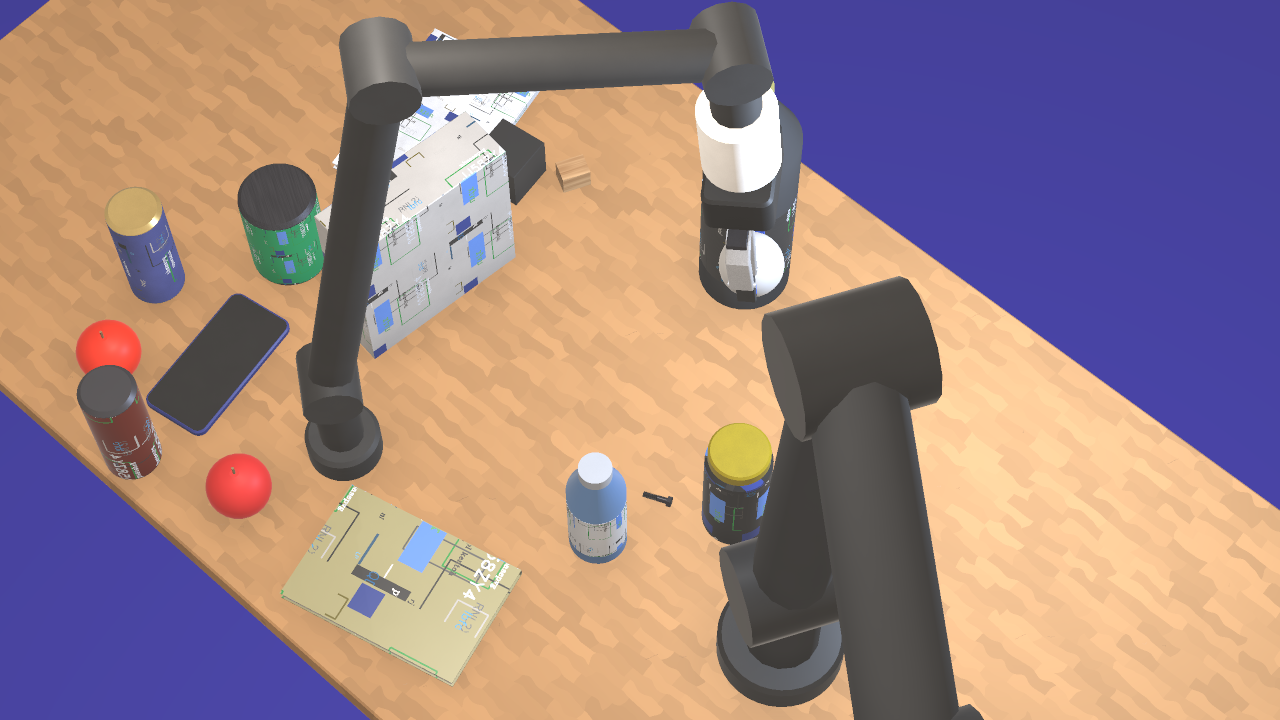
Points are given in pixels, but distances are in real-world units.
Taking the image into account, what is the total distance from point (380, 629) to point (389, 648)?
0.020 m

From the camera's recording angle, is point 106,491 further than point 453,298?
Yes

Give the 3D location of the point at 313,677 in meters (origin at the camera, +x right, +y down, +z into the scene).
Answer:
(-0.403, 0.392, 2.959)

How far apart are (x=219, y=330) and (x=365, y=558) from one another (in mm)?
282

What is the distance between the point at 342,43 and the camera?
1.727 m

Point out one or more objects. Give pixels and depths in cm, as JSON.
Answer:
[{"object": "can", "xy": [145, 244], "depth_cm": 221.2}, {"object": "phone", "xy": [218, 364], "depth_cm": 226.9}]

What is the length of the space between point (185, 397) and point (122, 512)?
862 millimetres

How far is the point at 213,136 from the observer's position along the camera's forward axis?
7.880 ft

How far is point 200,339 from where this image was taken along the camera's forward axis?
2.282 m

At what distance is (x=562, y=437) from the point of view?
2.241 meters

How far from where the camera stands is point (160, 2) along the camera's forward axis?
8.139ft

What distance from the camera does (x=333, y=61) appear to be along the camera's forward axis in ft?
8.022

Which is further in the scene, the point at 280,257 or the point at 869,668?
the point at 280,257

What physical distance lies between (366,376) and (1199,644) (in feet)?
2.646

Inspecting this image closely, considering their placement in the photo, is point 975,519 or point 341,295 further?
point 975,519

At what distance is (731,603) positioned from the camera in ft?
6.666

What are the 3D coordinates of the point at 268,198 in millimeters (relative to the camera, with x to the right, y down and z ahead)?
(-347, -151, 2237)

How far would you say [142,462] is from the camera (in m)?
2.195
